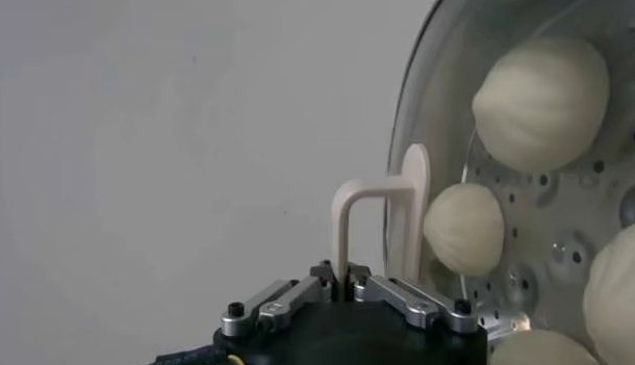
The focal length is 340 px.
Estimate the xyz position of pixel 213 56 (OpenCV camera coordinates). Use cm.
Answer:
(-15.0, -18.2, 50.2)

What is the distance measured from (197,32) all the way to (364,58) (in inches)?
9.63

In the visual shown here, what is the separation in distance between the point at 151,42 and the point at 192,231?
288mm

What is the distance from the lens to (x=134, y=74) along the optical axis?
50.1 centimetres

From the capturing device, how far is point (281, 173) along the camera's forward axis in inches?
21.25

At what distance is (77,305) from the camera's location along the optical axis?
1.858 feet

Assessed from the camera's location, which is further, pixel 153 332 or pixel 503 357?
pixel 153 332

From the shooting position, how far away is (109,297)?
56.7 centimetres

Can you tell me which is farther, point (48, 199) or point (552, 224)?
point (48, 199)

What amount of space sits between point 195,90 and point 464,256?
1.407 feet

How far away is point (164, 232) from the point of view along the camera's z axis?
54.9cm

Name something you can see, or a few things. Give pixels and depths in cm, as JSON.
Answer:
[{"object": "shiny perforated steamer", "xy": [567, 255], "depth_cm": 19.9}]

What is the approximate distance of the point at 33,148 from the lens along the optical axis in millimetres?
515

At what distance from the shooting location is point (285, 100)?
0.519 metres

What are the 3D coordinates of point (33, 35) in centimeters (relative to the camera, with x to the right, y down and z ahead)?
(-39.8, -20.5, 48.4)

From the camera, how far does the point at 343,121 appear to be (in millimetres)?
529

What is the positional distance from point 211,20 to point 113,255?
39.8cm

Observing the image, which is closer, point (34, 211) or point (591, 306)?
point (591, 306)
